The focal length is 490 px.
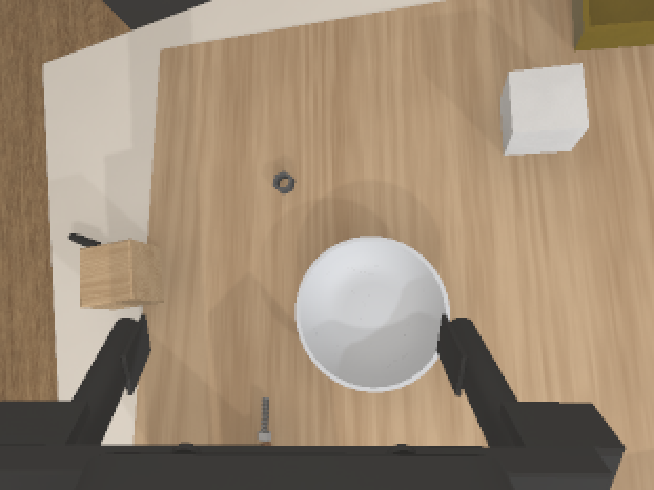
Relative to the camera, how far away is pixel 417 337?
360mm

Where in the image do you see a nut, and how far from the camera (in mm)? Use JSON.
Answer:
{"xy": [284, 175], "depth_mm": 400}

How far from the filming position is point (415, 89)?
397mm

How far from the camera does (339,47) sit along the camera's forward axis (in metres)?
0.417

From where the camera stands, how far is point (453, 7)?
0.402 meters

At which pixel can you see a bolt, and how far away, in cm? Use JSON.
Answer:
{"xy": [266, 421], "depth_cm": 37.3}

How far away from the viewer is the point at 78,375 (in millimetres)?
419

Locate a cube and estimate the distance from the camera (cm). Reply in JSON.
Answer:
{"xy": [543, 110], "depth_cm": 33.1}

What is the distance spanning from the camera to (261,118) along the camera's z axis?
422 millimetres

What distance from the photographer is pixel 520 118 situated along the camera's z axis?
0.333m

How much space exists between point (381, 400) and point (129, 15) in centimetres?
66.2

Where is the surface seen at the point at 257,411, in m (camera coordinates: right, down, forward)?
(-0.055, 0.128, 0.381)

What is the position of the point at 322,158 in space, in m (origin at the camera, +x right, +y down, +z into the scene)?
(-0.005, -0.073, 0.404)

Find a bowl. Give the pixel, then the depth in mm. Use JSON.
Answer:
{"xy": [371, 314], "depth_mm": 372}

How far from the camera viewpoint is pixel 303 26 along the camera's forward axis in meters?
0.428
